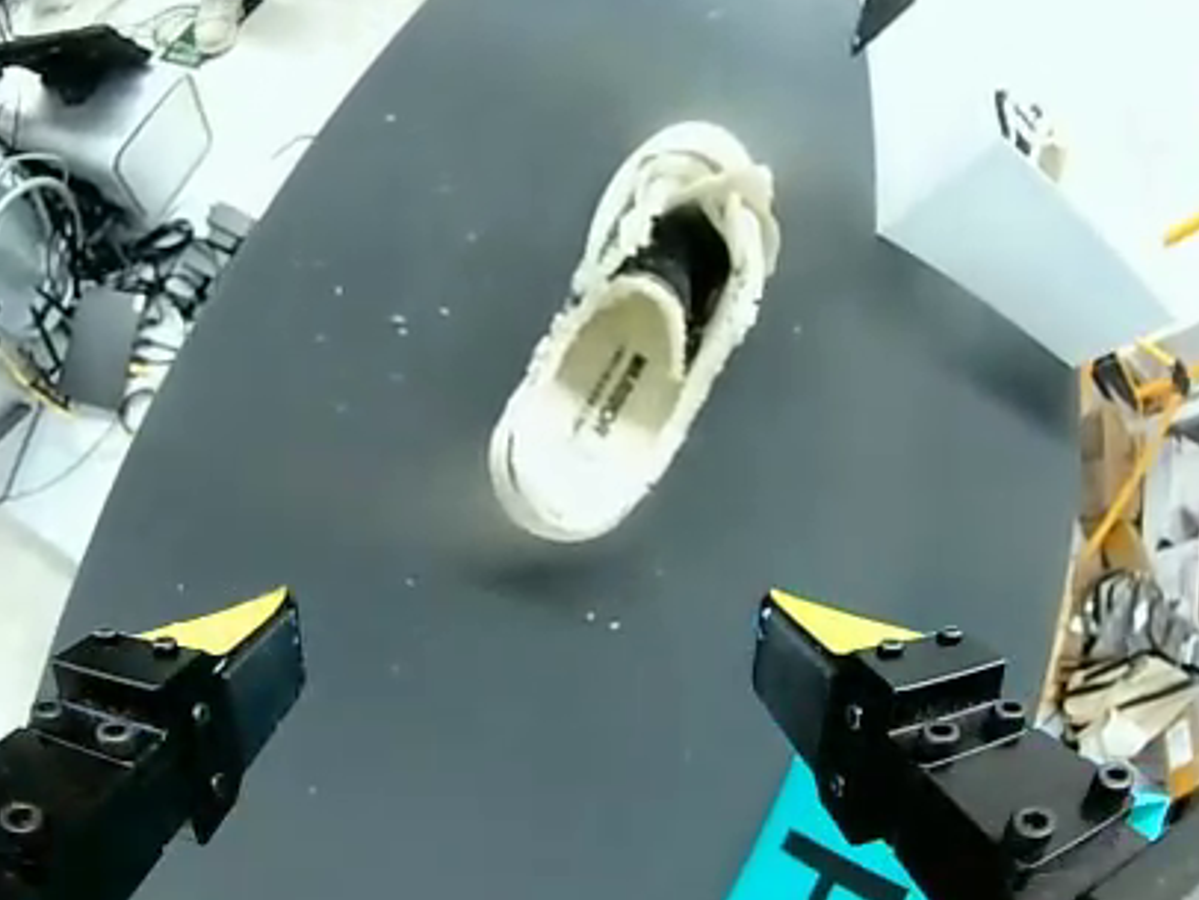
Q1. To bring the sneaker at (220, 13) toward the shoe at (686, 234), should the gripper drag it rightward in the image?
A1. yes

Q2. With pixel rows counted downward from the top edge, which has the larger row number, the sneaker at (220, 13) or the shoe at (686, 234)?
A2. the shoe

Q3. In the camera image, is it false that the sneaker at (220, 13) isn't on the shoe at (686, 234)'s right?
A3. no

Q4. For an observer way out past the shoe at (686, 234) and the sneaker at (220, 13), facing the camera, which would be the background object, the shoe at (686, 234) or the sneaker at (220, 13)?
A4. the shoe

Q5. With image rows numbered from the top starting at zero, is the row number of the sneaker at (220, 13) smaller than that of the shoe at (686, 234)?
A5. yes

